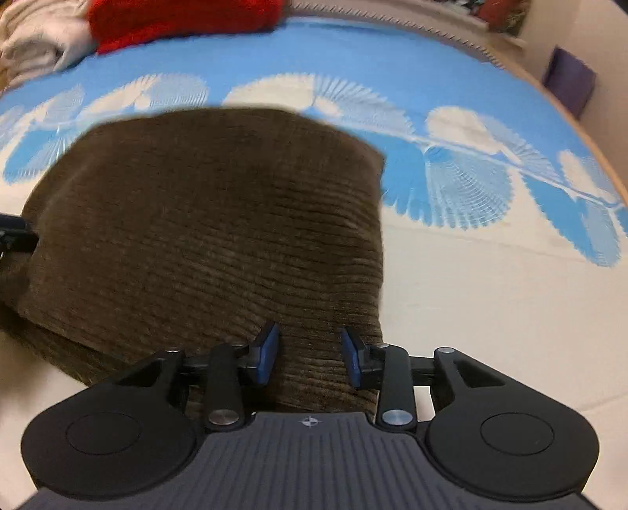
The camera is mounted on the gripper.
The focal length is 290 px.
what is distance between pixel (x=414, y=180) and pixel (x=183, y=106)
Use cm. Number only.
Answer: 34
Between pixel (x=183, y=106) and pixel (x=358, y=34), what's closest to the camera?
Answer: pixel (x=183, y=106)
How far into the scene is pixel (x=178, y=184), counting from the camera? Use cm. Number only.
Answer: 20
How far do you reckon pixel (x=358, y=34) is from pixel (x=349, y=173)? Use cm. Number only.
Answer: 73
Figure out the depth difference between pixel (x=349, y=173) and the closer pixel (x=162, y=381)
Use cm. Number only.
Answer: 14
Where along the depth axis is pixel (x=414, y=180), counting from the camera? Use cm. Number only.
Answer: 31
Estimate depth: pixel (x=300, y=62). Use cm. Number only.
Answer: 49
